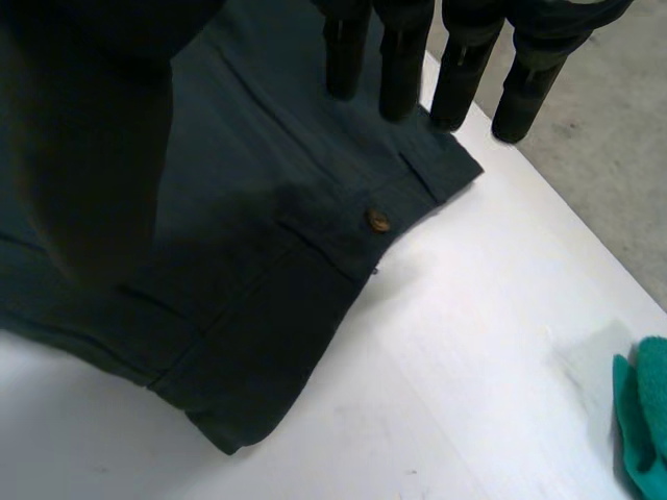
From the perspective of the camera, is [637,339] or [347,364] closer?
[347,364]

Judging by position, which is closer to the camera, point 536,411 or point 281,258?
point 281,258

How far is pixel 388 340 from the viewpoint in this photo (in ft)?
0.753

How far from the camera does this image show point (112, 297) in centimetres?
15.6

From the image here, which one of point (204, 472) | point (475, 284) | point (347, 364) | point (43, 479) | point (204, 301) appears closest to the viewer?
point (43, 479)

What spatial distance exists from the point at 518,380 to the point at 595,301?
0.237m

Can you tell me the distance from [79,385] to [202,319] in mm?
46

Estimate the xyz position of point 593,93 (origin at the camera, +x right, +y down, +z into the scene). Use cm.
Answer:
(37.8, -22.0, 58.3)

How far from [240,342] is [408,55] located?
0.122m

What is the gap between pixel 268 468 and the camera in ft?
0.505

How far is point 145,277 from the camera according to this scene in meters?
0.164

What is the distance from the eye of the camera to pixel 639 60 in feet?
1.784

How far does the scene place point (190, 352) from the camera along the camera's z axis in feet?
0.521

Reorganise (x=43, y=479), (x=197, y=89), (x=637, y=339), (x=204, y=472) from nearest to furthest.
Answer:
(x=43, y=479) → (x=204, y=472) → (x=197, y=89) → (x=637, y=339)

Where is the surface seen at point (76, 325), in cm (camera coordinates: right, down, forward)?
(-8.9, 2.8, 14.4)

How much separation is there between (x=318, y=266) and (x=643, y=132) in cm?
58.0

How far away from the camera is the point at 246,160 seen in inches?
9.10

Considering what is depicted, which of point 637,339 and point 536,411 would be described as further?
point 637,339

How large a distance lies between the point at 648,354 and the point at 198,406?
41.0 cm

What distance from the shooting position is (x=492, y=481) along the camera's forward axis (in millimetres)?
211

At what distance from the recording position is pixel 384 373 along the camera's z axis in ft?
0.700

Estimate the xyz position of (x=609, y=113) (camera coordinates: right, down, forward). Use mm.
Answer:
(396, -190, 577)
